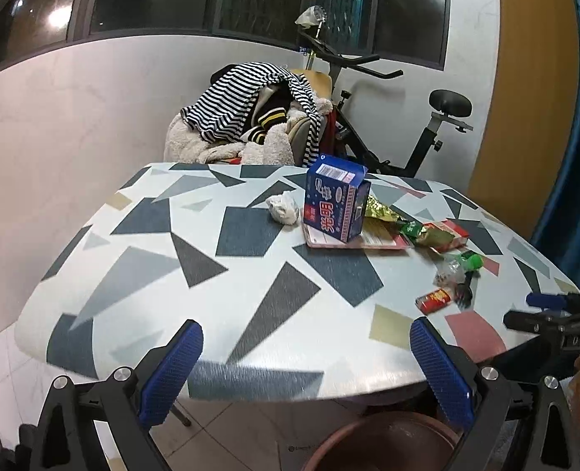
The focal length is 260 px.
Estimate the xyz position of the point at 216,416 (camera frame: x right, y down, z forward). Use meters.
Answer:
(-0.204, 0.474, 0.537)

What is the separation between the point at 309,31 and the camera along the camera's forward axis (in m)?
1.377

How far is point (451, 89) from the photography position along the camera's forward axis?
99.8 cm

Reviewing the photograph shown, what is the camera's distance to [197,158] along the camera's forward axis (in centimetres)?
89.6

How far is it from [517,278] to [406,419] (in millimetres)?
305

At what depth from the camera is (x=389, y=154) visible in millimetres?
1381

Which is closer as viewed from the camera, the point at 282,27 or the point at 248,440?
the point at 248,440

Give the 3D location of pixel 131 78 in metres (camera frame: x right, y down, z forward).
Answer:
(-0.656, -0.643, 0.754)

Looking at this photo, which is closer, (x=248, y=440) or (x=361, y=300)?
(x=361, y=300)

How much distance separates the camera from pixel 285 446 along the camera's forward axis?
0.475 metres

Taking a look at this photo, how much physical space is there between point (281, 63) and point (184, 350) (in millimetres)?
1667

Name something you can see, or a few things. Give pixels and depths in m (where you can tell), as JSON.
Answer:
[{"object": "brown bin", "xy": [372, 465]}, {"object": "flat pink card", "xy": [357, 240], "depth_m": 0.359}, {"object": "crumpled white tissue", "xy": [283, 207], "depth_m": 0.380}, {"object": "blue carton", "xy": [334, 198], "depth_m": 0.334}, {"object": "patterned table", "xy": [231, 285], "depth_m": 0.282}, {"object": "exercise bike", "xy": [421, 151], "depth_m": 1.023}]

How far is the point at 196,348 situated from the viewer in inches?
4.21

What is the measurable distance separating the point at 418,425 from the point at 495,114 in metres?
0.846

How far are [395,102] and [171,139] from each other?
1.182 m

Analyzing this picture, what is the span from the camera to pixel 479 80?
34.45 inches

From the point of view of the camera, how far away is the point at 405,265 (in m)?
0.336

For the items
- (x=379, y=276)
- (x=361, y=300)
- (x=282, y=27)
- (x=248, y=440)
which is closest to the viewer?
(x=361, y=300)
